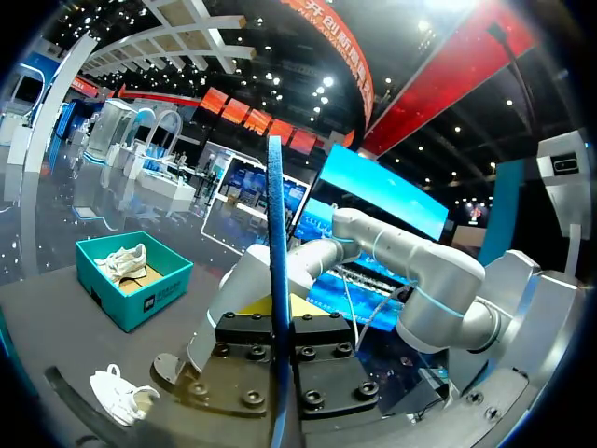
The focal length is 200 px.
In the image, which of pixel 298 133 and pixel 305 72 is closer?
pixel 305 72

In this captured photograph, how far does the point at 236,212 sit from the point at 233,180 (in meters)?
1.167

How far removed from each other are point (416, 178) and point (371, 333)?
6.114 metres

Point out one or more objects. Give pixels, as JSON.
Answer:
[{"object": "sneaker", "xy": [119, 264]}, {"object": "insole", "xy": [277, 243]}, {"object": "white shoe", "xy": [119, 397]}]

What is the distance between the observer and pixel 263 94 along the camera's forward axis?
5.869 meters

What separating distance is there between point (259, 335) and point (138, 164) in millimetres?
6008

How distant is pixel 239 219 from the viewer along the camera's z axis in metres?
5.509

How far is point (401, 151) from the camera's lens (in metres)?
5.624

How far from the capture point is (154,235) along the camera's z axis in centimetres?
244.1

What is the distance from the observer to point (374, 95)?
14.000 feet

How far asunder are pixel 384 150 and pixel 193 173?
236.52 inches

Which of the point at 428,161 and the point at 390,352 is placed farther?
the point at 428,161

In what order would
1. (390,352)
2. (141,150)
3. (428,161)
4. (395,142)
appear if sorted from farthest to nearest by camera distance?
(428,161), (395,142), (141,150), (390,352)

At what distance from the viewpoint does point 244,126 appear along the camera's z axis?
623.2 centimetres

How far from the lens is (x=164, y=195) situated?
432.8cm

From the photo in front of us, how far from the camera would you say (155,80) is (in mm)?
5144

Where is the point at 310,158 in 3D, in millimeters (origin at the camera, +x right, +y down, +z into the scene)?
(619, -2193, 6391)

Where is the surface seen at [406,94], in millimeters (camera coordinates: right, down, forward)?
(2601, -2922, 3215)
